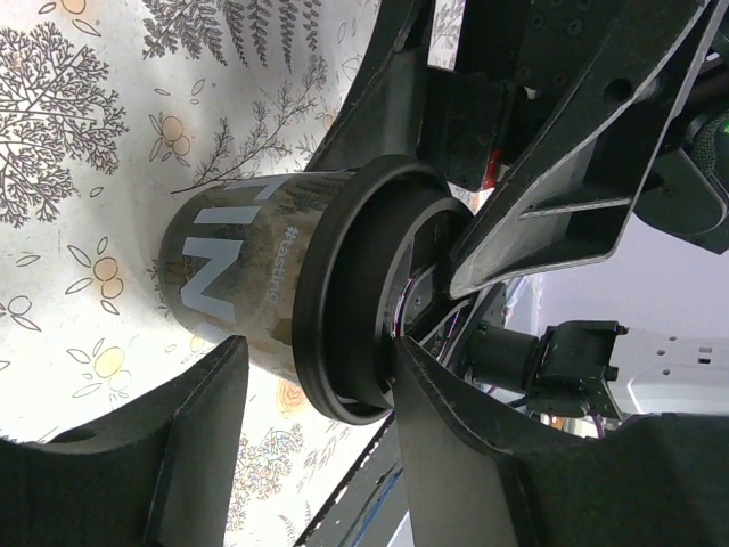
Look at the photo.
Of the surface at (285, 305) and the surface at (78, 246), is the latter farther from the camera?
Yes

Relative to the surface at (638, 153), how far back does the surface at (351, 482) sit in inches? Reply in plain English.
7.7 in.

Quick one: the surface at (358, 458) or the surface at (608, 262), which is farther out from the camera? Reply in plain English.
That would be the surface at (608, 262).

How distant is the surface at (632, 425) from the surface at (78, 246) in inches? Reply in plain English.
Roughly 7.0 in.

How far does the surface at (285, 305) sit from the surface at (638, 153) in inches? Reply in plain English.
Straight line: 5.2 in.

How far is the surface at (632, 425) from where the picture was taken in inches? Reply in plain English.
I'd estimate 1.5 in.

